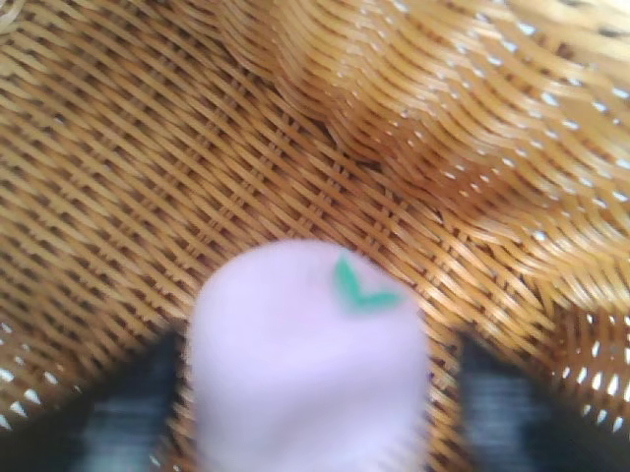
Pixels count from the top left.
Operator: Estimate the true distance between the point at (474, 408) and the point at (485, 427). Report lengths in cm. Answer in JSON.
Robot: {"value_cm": 0.5}
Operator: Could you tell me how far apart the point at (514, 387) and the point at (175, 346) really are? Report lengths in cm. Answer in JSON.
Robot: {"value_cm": 7.1}
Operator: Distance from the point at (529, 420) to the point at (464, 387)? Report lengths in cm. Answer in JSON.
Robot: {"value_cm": 2.9}
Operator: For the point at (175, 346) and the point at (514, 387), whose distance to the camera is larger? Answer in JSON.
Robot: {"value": "point at (175, 346)"}
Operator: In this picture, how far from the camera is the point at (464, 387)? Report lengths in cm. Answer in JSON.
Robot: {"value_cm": 11.5}
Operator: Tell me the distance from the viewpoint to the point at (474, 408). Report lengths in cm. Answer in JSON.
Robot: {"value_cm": 10.8}
